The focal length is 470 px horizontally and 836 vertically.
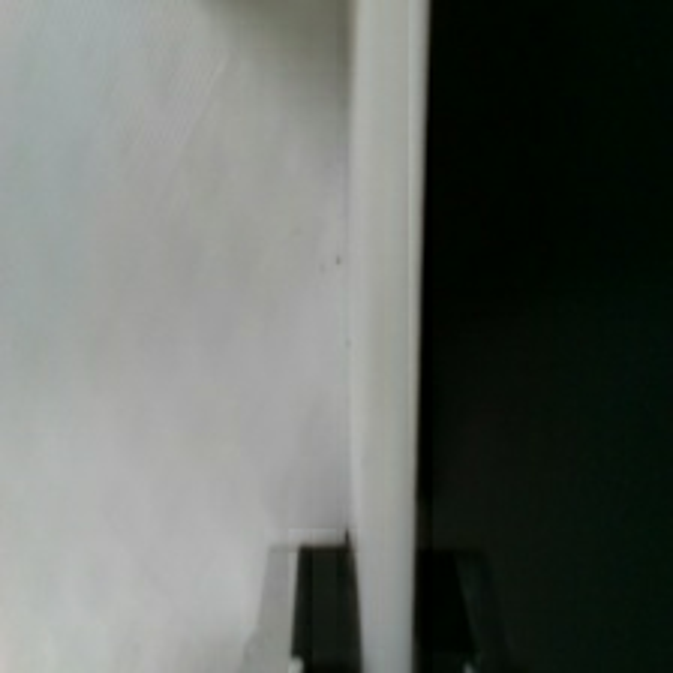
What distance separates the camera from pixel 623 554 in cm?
13.5

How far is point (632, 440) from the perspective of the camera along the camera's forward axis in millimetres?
128

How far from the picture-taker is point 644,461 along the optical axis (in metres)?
0.130

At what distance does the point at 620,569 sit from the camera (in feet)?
0.445

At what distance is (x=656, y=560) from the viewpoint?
135 millimetres

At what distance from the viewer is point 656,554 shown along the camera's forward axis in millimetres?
135

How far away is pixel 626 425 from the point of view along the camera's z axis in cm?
12.7

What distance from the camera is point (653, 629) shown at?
0.140m

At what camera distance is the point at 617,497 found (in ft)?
0.430
